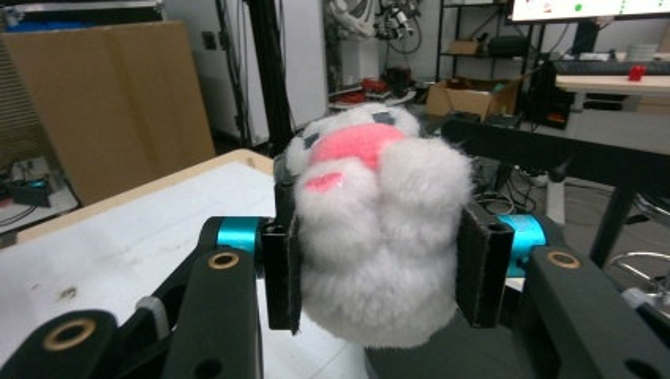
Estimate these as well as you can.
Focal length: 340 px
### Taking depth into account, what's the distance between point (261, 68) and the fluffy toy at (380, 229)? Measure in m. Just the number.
1.468

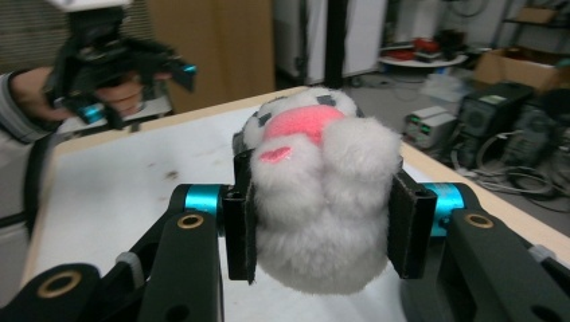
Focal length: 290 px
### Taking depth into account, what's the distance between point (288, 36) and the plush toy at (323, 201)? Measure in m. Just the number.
2.389

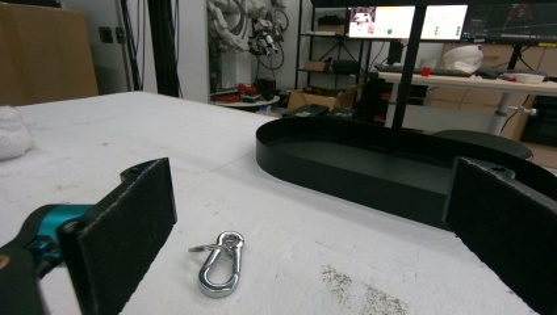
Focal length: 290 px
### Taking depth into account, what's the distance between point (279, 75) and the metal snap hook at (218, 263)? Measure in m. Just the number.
3.625

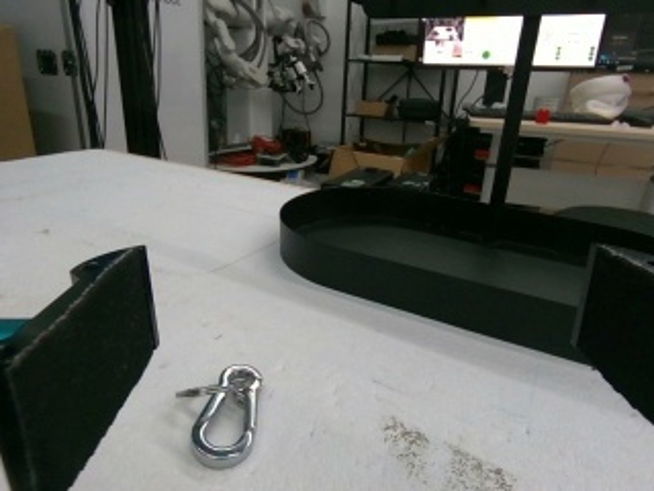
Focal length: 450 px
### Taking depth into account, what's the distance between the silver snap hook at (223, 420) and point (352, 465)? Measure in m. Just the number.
0.054

